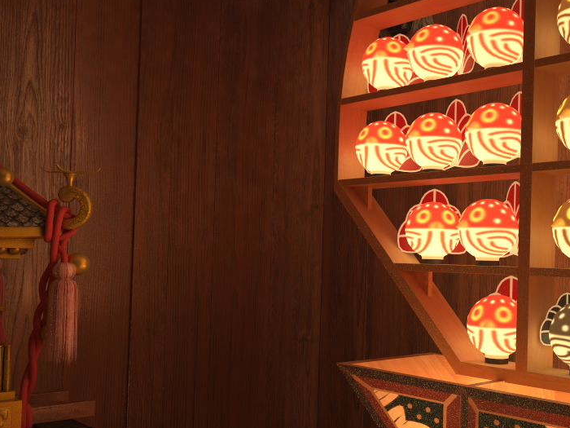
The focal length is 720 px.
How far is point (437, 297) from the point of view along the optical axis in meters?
1.74

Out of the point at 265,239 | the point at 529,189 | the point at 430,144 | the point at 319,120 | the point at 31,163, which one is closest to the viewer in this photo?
the point at 529,189

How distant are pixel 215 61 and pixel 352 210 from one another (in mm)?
1027

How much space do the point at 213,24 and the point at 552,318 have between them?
1704 mm

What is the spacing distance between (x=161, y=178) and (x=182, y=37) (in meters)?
0.50

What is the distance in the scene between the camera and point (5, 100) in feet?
7.33

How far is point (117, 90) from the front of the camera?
244cm

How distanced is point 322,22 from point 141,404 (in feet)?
5.37

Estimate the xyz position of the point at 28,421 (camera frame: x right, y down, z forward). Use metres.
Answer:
(-0.61, 0.50, 1.81)

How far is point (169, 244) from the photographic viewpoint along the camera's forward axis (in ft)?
8.31

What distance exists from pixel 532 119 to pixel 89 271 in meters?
1.49

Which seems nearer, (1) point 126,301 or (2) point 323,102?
(1) point 126,301

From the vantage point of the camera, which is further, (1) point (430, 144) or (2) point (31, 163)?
(2) point (31, 163)

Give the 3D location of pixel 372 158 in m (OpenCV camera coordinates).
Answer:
(0.23, -0.14, 1.85)

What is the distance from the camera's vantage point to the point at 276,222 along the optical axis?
281cm

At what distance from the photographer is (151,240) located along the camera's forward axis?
2.48 m

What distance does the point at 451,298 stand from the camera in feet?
7.87

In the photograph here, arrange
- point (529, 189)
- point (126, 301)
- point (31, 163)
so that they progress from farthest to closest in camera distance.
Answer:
point (126, 301)
point (31, 163)
point (529, 189)

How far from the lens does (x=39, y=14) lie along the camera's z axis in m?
2.30

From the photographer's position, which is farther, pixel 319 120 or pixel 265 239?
pixel 319 120

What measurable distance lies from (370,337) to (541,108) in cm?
141

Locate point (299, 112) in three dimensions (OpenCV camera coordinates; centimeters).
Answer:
(6, -40, 290)

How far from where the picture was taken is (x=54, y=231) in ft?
5.65
